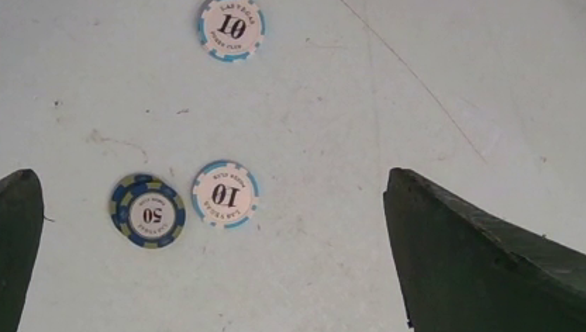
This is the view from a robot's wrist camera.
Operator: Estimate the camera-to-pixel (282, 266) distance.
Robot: about 37.9 centimeters
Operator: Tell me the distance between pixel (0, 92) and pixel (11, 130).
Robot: about 2.4 centimeters
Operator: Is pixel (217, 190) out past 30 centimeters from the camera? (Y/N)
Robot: Y
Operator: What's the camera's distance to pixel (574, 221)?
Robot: about 40.5 centimeters
